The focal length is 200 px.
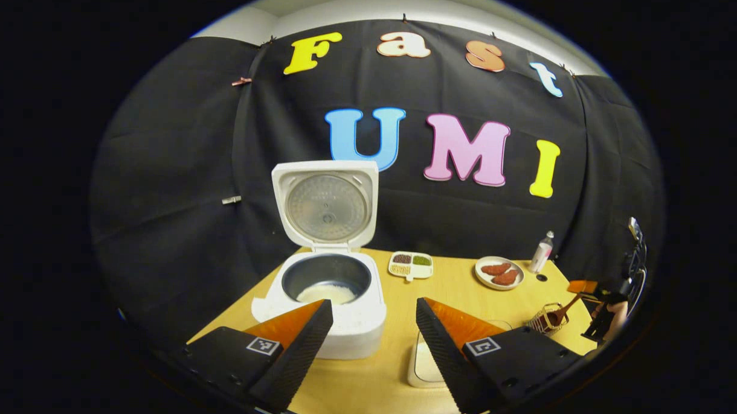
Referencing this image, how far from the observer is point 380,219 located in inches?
32.98

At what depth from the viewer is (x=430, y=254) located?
2.730 ft

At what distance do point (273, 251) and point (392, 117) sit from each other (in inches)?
38.74

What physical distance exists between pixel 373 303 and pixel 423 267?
1.360ft

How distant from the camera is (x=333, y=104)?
740 millimetres

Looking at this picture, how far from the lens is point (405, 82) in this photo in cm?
65.2

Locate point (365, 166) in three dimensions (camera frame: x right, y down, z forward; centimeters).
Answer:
(-0.6, -9.9, 40.4)

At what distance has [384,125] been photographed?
737mm

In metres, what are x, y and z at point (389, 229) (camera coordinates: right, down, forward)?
(0.092, 0.110, 0.840)

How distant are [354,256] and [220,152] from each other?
2.855ft

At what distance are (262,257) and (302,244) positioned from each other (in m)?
0.656

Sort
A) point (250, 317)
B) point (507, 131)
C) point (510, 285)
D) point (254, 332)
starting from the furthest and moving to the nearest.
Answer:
point (507, 131)
point (510, 285)
point (250, 317)
point (254, 332)

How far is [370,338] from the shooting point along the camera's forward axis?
23.1 centimetres

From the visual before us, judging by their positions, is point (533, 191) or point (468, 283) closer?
point (468, 283)

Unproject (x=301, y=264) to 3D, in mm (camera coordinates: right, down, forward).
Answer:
(-173, 165, 457)

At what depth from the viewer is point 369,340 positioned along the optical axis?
23.2cm

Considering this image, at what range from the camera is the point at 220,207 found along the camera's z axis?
2.495 ft

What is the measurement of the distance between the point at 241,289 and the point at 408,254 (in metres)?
0.971

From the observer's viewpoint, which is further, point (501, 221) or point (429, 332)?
point (501, 221)

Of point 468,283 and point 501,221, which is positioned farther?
point 501,221

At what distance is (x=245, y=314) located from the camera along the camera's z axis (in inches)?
15.41

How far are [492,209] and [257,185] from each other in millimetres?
1124

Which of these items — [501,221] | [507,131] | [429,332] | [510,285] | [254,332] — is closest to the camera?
[254,332]
